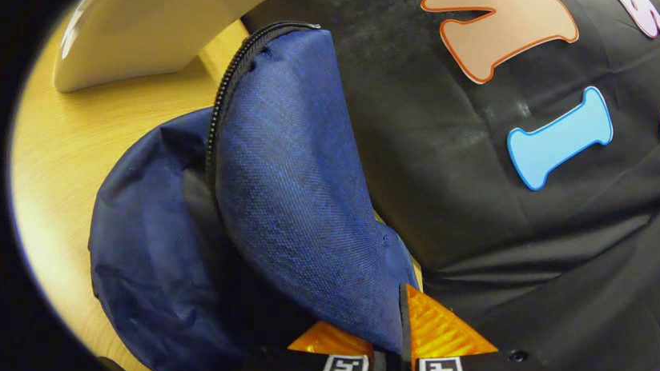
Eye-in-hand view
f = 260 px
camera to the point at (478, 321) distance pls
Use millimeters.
About 685 mm

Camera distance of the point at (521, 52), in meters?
About 0.334 m

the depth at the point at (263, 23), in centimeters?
About 49.8 cm

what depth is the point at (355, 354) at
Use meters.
About 0.074 m

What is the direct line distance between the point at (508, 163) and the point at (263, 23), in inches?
About 27.3 in

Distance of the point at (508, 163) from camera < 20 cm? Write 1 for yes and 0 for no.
0

